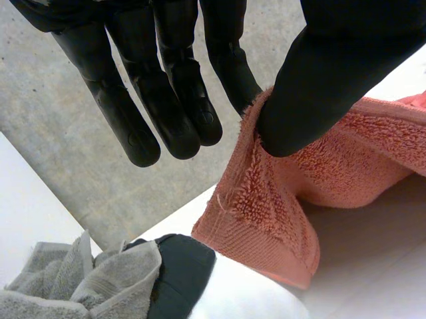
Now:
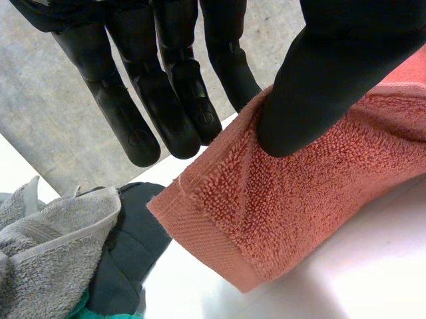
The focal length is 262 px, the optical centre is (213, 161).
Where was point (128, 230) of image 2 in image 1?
[168, 282]
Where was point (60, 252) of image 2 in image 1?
[122, 305]
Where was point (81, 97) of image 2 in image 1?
[115, 150]
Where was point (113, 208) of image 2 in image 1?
[155, 261]
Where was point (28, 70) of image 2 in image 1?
[72, 130]
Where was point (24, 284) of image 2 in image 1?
out of view
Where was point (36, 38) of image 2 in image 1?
[81, 103]
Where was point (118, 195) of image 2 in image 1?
[157, 248]
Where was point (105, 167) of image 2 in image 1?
[133, 212]
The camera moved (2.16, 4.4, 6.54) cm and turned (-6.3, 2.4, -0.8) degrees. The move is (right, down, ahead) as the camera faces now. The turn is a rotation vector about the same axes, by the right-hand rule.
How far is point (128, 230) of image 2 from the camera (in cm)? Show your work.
Same point in image 1: (168, 282)
Lens distortion: small
With the camera's turn undone = (168, 282) rotated by (6.3, -2.4, 0.8) degrees = (157, 249)
Shift in x = 157 - 128 = 29 px
Pixels from centre = 157 - 213 = -56 px
Depth = (focal length · move right - pixels from centre · move ahead) / shift = (262 · 2.16 - (-56) · 6.54) / 29 = (565.92 - (-366.24)) / 29 = 932.16 / 29 = 32.1 cm
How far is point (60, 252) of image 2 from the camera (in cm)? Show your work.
Same point in image 1: (122, 305)
Lens distortion: small
With the camera's turn undone = (122, 305) rotated by (6.3, -2.4, 0.8) degrees = (113, 270)
Shift in x = 113 - 60 = 53 px
Pixels from centre = 113 - 213 = -100 px
Depth = (focal length · move right - pixels from centre · move ahead) / shift = (262 · 2.16 - (-100) · 6.54) / 53 = (565.92 - (-654)) / 53 = 1219.92 / 53 = 23.0 cm
